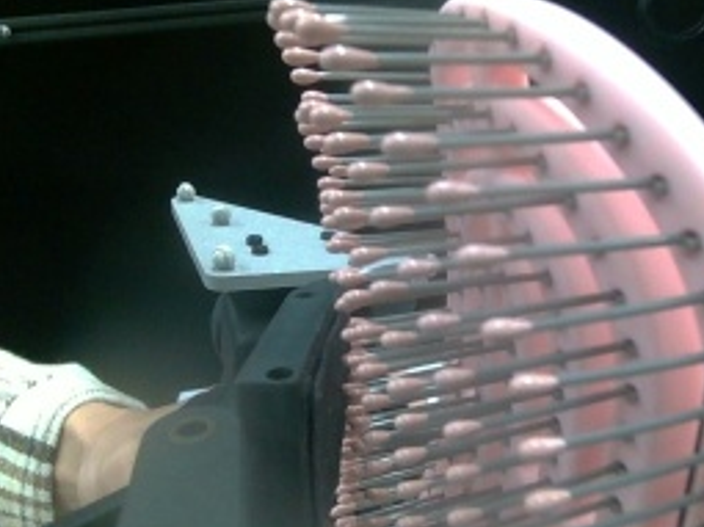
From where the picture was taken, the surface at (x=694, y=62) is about 136 centimeters away.
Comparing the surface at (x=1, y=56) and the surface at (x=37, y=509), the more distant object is the surface at (x=1, y=56).
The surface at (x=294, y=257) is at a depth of 17 centimeters.
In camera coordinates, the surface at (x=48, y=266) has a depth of 121 centimeters.
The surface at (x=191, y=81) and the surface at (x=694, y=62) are 114 centimeters apart.
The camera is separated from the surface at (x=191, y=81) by 117 centimeters.
